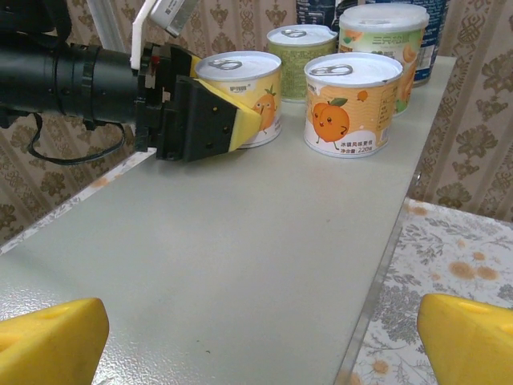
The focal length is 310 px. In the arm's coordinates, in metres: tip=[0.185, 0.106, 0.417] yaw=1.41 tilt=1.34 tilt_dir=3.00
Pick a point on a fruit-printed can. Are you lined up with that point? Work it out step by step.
Fruit-printed can: pixel (351, 92)
Where the gripper would land if it went straight down: below the image
Error right in the image ≈ 0.066 m
Error up in the image ≈ 0.166 m
Image right, in the arm's axes = (cos(yaw), sin(yaw)) = (cos(1.41), sin(1.41)) = (0.160, 0.987)
Image up, in the arm's axes = (-sin(yaw), cos(yaw)) = (-0.987, 0.160)
Move = error right × image right + error up × image up = 0.066 × (0.160, 0.987) + 0.166 × (-0.987, 0.160) = (-0.153, 0.092) m
New position = tip + move = (0.185, 0.106) + (-0.153, 0.092) = (0.032, 0.198) m
Length of the move = √((-0.153)² + 0.092²) = 0.179 m
Lined up (within 0.02 m)? 0.179 ≥ 0.02, so no
